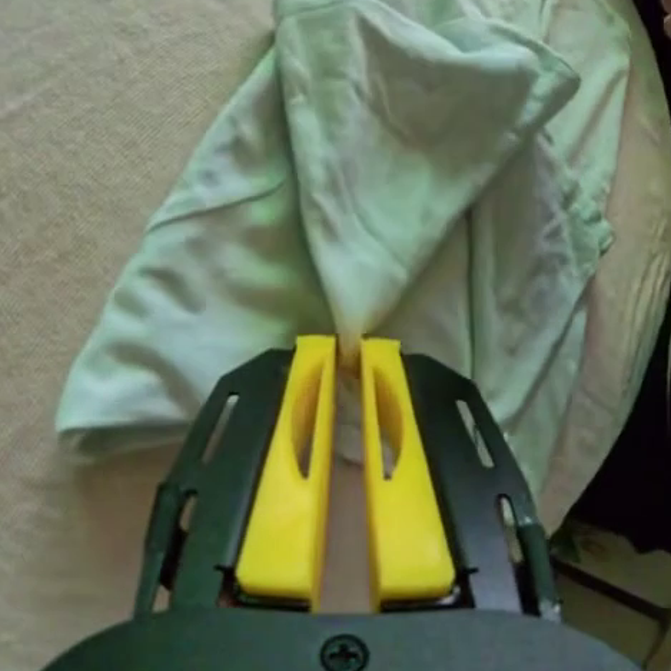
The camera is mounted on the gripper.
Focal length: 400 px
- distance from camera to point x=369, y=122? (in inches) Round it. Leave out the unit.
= 6
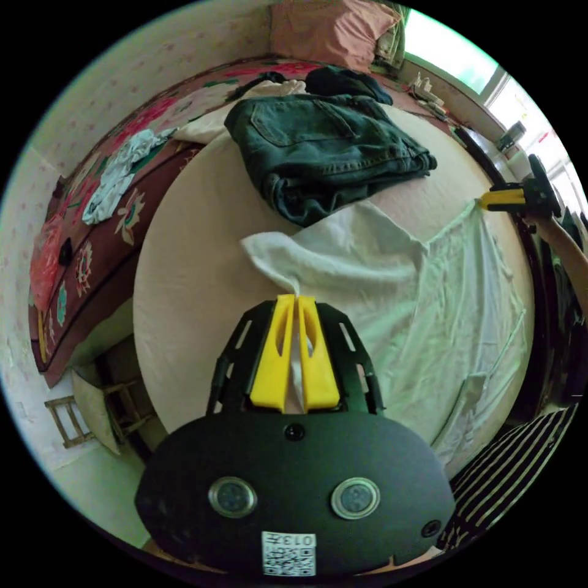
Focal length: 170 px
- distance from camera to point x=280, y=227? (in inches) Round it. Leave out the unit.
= 7
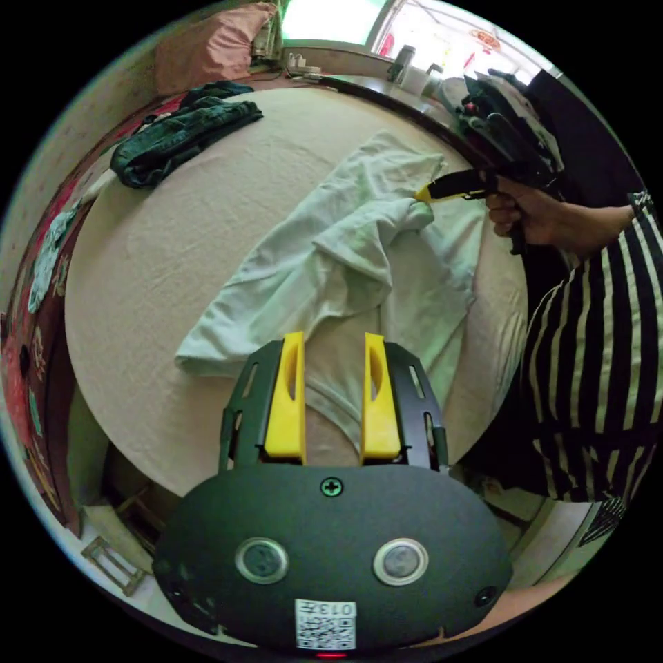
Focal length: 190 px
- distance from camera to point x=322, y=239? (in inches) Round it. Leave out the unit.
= 6
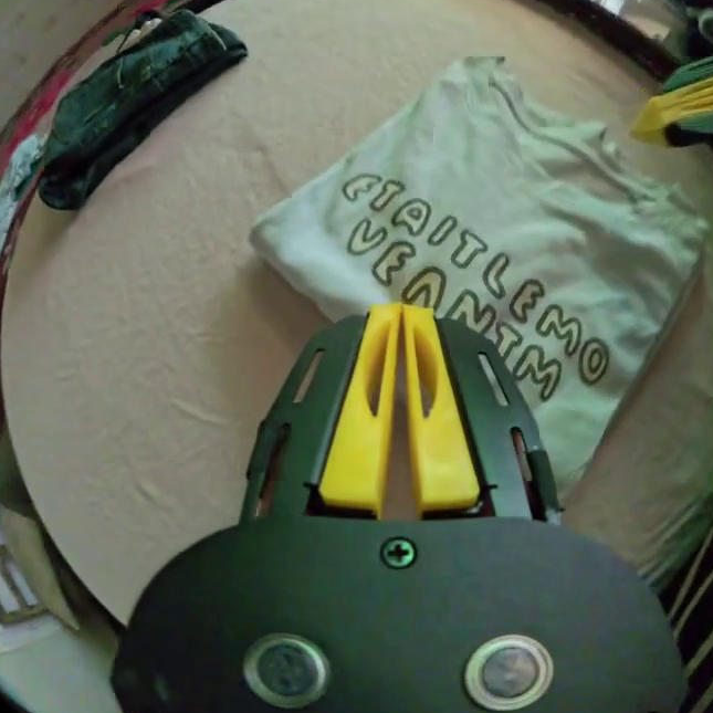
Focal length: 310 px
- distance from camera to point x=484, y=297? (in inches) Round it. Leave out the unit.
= 6
